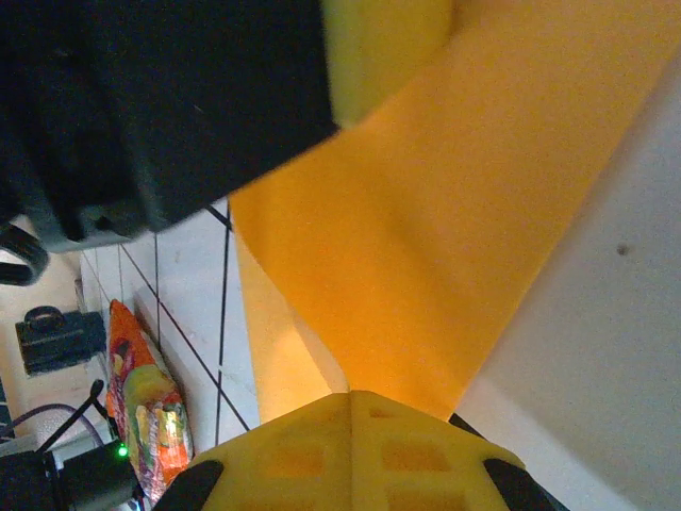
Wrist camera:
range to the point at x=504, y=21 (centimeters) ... 8.0
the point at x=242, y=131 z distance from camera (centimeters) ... 6.5
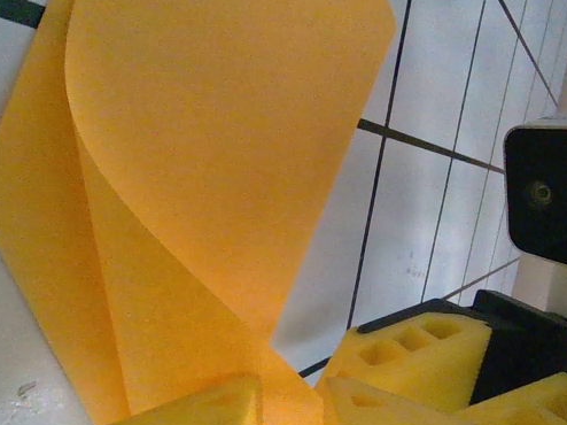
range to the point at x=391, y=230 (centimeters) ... 22.2
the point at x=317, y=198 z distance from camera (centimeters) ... 16.1
